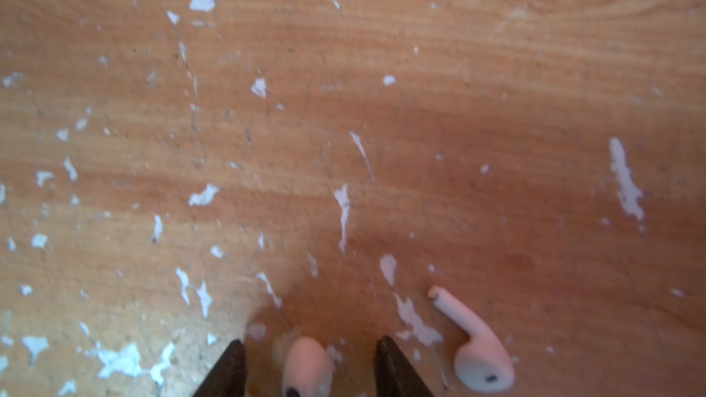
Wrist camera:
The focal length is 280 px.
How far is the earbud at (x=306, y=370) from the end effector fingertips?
0.5 centimetres.
